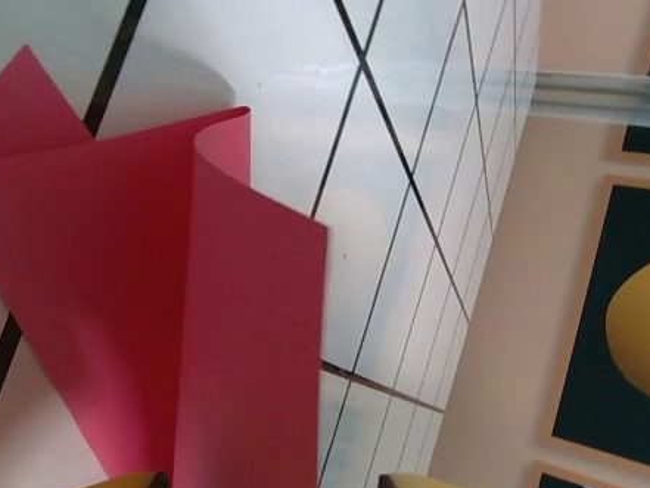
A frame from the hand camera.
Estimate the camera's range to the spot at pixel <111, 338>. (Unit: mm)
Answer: Estimated at 101 millimetres.
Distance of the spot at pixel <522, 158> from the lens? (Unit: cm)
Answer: Its depth is about 77.0 centimetres.
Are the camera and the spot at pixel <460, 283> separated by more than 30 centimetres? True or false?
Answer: True.
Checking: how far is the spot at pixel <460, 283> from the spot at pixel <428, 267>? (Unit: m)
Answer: It's about 0.159 metres.
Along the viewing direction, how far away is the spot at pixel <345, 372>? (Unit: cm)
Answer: Its depth is about 26.1 centimetres.
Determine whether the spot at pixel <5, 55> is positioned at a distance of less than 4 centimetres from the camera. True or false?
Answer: False.
